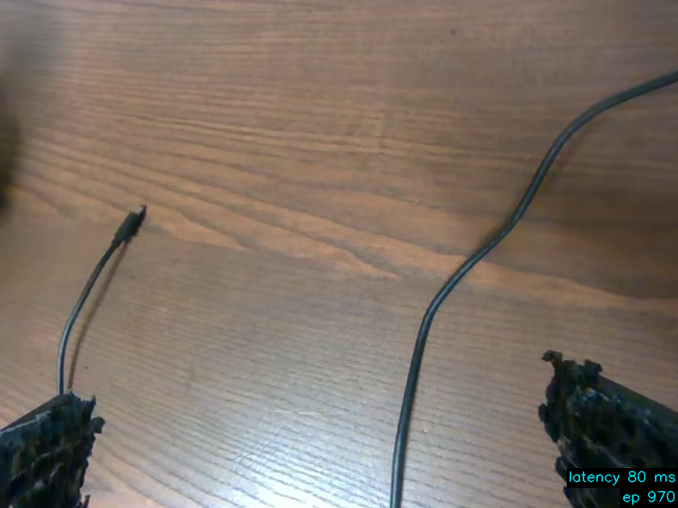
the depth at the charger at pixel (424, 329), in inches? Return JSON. {"result_in": 10.6}
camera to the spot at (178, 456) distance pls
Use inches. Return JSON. {"result_in": 11.4}
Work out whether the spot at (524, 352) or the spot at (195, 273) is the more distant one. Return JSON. {"result": "spot at (195, 273)"}
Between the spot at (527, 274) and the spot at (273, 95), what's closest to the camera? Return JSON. {"result": "spot at (527, 274)"}
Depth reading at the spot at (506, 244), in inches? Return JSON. {"result_in": 10.6}
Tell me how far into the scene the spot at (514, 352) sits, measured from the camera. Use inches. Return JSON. {"result_in": 10.1}
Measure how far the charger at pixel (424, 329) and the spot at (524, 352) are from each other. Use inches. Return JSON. {"result_in": 2.1}
